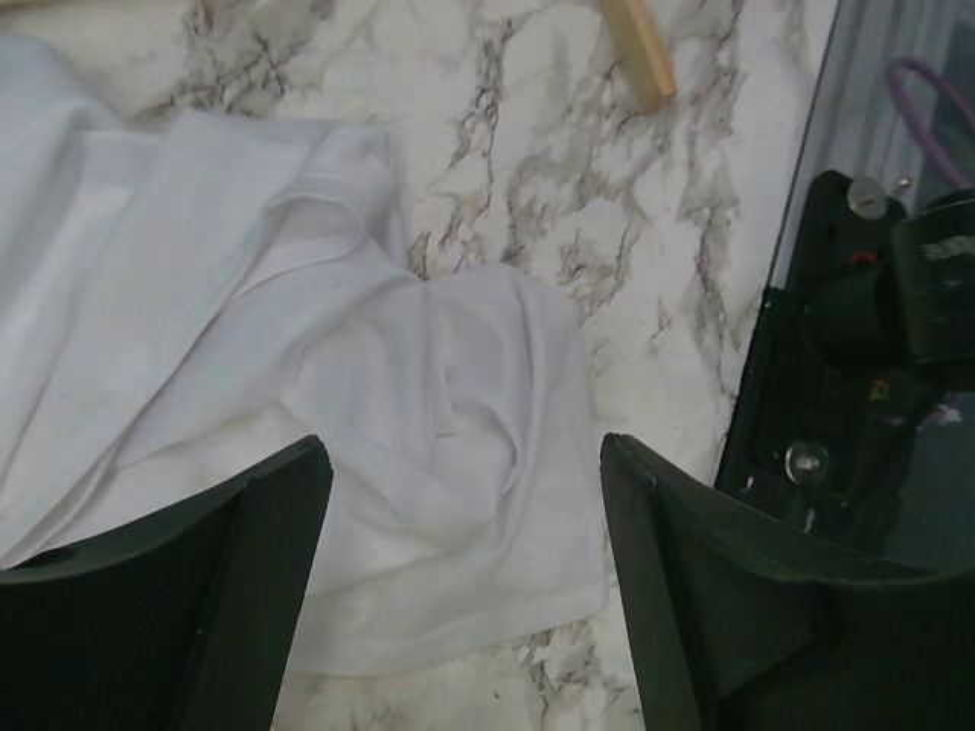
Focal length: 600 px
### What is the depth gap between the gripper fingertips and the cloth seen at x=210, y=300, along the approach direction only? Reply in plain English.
Looking down the gripper's axis, the fingertips are behind the cloth seen at x=210, y=300 by 10.5 cm.

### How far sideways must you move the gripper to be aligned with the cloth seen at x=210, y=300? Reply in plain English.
The lateral offset of the cloth seen at x=210, y=300 from the gripper fingertips is 11.2 cm left.

